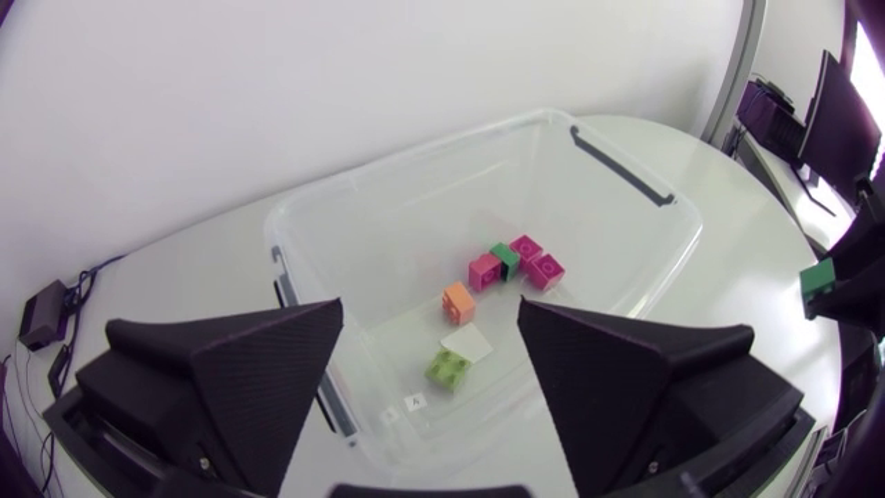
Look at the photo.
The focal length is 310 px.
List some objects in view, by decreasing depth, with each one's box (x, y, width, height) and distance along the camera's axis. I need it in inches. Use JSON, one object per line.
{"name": "pink toy block", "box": [509, 235, 34, 36], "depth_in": 14.0}
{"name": "pink toy block", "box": [525, 255, 39, 35], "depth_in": 13.2}
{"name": "green toy block", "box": [490, 243, 30, 39], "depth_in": 13.1}
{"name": "pink toy block", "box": [469, 253, 32, 39], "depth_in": 12.9}
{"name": "orange toy block", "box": [442, 282, 34, 43], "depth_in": 11.9}
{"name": "green toy block", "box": [425, 349, 45, 42], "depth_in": 10.2}
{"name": "clear plastic bin", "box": [267, 109, 434, 377], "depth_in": 10.0}

